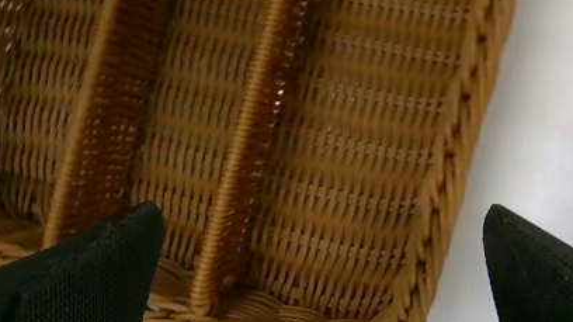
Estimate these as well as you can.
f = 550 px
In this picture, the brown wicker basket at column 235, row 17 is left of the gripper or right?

Left

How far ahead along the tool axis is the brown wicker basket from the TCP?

Around 18 cm

